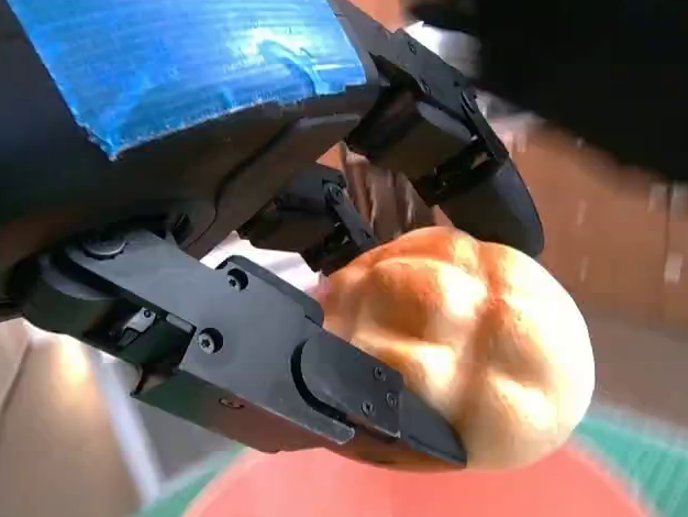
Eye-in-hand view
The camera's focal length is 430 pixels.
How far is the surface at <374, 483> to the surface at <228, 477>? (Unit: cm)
9 cm

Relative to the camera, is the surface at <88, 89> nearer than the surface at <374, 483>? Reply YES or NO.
YES

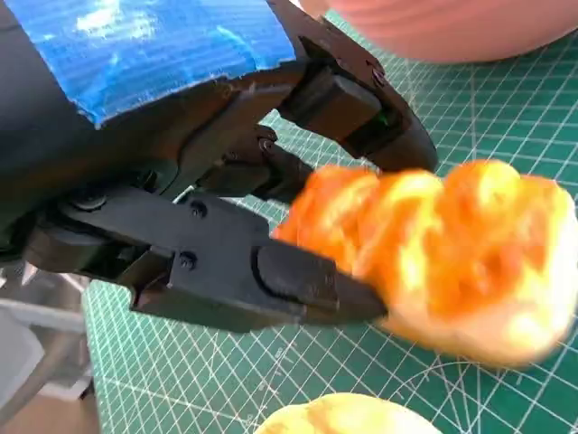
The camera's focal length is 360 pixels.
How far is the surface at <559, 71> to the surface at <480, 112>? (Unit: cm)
4 cm

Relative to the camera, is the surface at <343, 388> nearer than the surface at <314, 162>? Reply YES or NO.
YES

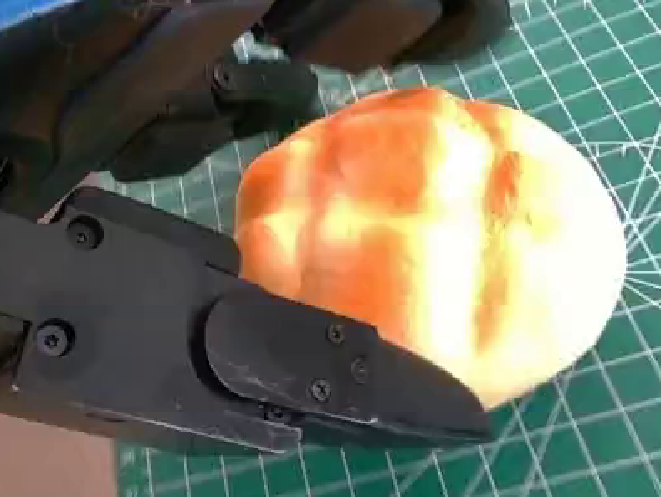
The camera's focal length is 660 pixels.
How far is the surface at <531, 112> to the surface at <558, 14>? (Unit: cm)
3 cm

